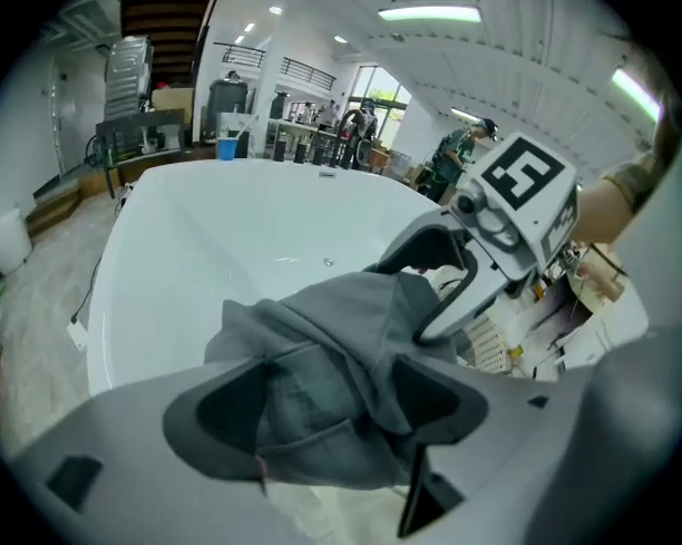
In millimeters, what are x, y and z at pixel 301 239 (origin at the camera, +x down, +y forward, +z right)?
(-177, 864, -208)

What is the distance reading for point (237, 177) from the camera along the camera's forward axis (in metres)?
0.506

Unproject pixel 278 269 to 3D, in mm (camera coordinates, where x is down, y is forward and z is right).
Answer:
(-16, 773, -301)

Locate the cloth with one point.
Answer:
(315, 359)

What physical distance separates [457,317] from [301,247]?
33.20 inches

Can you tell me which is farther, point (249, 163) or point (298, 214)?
point (298, 214)

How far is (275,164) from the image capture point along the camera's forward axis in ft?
1.878

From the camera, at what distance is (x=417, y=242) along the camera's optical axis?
18.3cm

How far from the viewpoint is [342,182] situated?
84.3 centimetres

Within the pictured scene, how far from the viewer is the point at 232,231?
593mm

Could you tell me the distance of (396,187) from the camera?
116.6cm

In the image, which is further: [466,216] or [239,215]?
[239,215]

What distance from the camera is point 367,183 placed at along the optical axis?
97.5 cm

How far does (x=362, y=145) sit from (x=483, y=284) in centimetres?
351.9

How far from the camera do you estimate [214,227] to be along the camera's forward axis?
0.529 metres

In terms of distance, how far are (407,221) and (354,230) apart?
0.394 m

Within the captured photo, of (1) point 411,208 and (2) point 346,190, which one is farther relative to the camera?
(1) point 411,208

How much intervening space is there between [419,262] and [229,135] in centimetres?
245.2
